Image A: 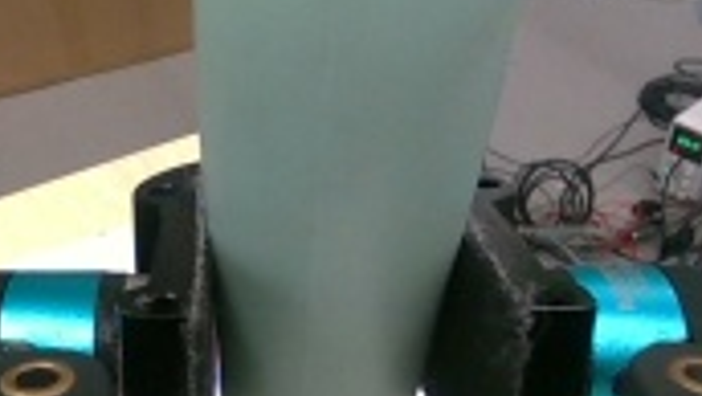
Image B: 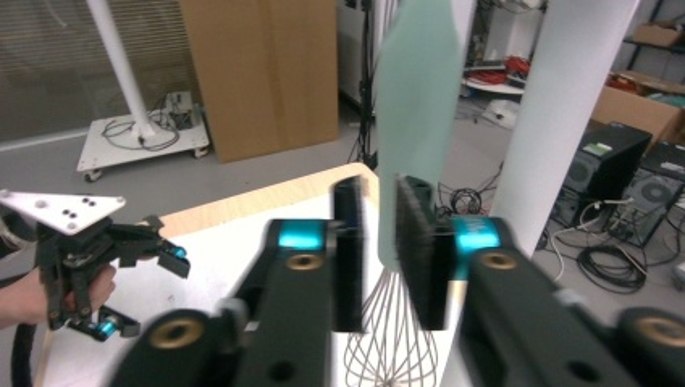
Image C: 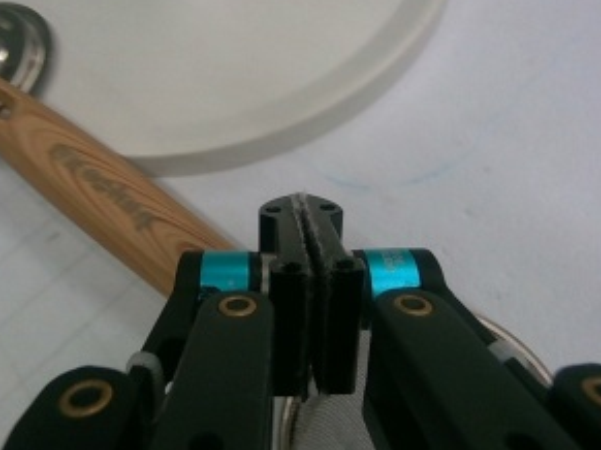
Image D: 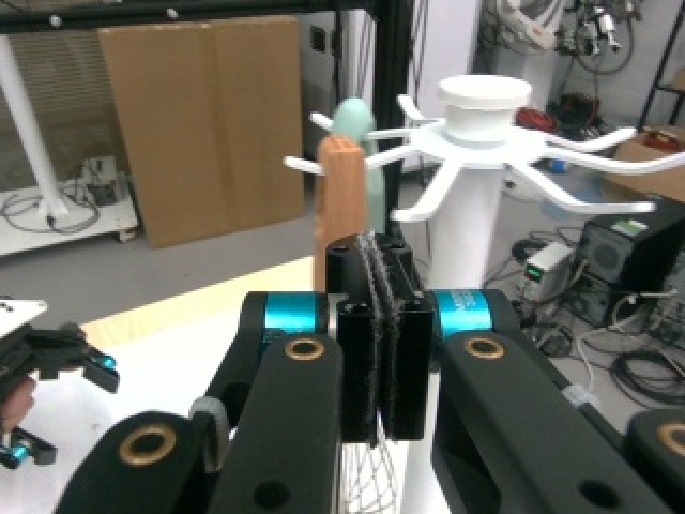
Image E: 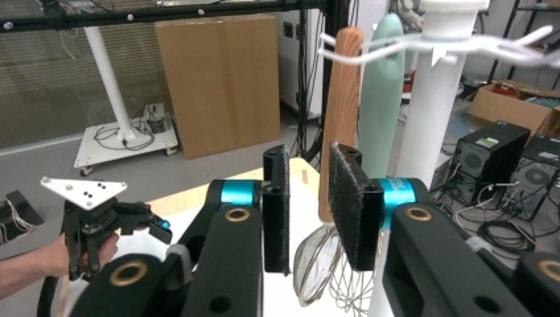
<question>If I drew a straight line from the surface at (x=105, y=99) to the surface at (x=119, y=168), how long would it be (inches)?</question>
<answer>28.1</answer>
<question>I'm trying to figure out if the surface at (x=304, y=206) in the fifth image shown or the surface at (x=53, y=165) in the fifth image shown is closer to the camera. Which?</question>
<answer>surface at (x=304, y=206) in the fifth image shown</answer>
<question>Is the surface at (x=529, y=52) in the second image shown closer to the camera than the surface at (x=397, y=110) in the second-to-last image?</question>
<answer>no</answer>
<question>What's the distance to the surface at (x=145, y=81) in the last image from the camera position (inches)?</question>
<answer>92.0</answer>
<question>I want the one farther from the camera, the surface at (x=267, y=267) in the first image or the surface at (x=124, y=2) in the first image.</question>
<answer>surface at (x=124, y=2) in the first image</answer>
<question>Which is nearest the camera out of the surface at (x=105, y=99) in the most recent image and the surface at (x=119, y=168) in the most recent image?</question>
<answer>surface at (x=119, y=168) in the most recent image</answer>
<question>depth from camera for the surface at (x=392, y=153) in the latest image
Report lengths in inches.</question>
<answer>82.0</answer>
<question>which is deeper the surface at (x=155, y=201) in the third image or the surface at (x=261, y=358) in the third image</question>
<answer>surface at (x=155, y=201) in the third image</answer>
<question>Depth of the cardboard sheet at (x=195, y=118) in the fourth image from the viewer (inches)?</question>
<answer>72.1</answer>
